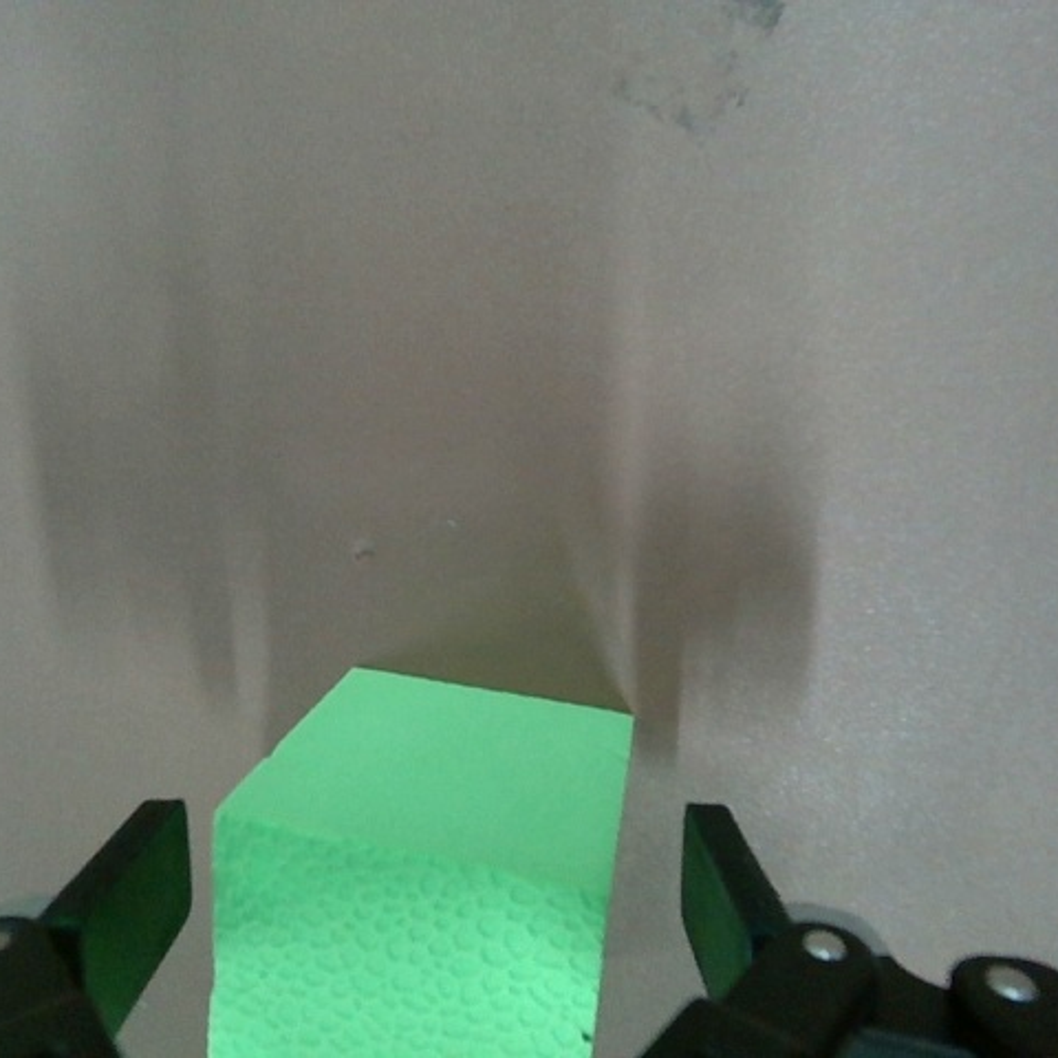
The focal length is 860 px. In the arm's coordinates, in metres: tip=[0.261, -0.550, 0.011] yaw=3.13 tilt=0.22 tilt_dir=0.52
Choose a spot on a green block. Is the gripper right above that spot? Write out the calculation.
Green block: at (417, 854)
Spot straight below the gripper: (435, 861)
Offset right in the image ≈ 0.009 m, ignoring height (the point only appears left of the landing spot because of the viewpoint)
Offset up in the image ≈ 0.027 m
Image right, in the arm's axes = (cos(yaw), sin(yaw)) = (cos(3.13), sin(3.13)) = (-1.000, 0.012)
Image up, in the arm's axes = (-sin(yaw), cos(yaw)) = (-0.012, -1.000)
Move = offset right × image right + offset up × image up = 0.009 × (-1.000, 0.012) + 0.027 × (-0.012, -1.000) = (-0.009, -0.027) m
New position = tip + move = (0.261, -0.550) + (-0.009, -0.027) = (0.252, -0.577) m
Length of the move = √((-0.009)² + (-0.027)²) = 0.028 m
Lined up (within 0.02 m)? 0.028 ≥ 0.02, so no
